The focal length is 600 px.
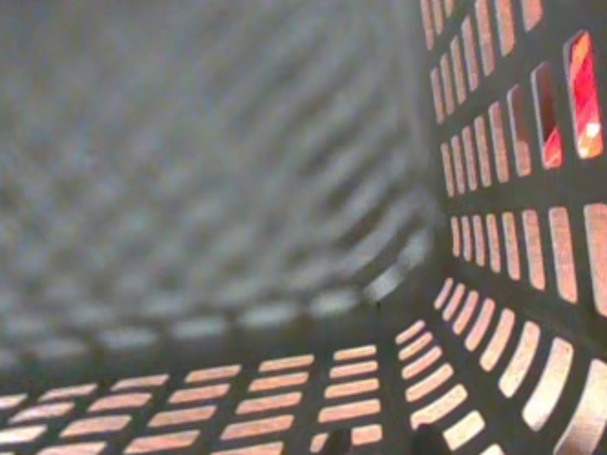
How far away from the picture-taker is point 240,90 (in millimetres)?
316

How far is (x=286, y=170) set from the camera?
31.3 cm

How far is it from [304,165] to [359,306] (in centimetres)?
7.8

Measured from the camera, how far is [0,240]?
1.105ft

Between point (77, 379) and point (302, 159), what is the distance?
0.167 meters

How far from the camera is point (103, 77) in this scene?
326mm

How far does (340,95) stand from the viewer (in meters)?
0.308

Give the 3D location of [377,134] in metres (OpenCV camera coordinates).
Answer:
(0.039, -0.048, 0.305)

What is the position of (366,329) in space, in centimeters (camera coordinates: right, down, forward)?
(3.4, 5.3, 30.8)

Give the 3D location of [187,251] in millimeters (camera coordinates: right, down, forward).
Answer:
(-59, 13, 322)

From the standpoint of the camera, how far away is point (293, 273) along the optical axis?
0.314 metres

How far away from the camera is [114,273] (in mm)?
328

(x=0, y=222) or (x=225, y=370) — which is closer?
(x=225, y=370)

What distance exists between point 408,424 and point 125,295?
0.188m

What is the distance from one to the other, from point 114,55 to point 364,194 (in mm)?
148

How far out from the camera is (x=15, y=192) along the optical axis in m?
0.335

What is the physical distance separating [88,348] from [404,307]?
0.552ft

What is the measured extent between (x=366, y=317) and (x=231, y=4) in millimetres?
176

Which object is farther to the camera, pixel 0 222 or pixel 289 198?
pixel 0 222

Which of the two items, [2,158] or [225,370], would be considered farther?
[2,158]

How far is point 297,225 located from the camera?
0.313m
